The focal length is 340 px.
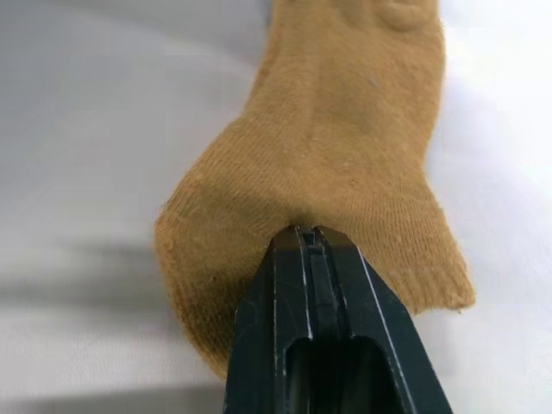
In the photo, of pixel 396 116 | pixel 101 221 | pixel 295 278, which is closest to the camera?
pixel 295 278

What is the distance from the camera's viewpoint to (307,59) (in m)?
0.118

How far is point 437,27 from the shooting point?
5.95 inches

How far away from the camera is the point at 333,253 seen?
0.233ft

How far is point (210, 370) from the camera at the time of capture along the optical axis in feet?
0.268

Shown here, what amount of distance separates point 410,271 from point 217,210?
58 millimetres

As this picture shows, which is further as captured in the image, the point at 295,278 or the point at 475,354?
the point at 475,354

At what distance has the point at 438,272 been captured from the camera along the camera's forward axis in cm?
9.8

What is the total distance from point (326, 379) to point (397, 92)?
10.5cm

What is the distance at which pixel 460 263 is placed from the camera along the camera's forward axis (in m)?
0.098

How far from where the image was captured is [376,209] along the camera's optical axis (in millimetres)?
105

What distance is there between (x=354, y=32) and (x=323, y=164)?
0.194 feet

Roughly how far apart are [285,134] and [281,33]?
44 mm

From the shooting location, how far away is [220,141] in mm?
98

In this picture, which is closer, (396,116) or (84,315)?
(84,315)

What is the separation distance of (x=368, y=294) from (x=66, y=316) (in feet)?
0.237

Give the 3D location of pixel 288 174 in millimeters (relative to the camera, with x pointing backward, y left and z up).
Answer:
(-100, -5, 9)

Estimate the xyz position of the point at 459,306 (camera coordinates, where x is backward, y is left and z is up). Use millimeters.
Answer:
(-100, -56, -30)

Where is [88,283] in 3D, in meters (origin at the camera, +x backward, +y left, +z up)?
(-0.085, 0.046, -0.019)

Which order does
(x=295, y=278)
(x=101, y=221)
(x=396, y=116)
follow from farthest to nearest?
(x=396, y=116) → (x=101, y=221) → (x=295, y=278)

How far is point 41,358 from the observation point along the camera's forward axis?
80mm

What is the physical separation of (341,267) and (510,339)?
7.6 cm
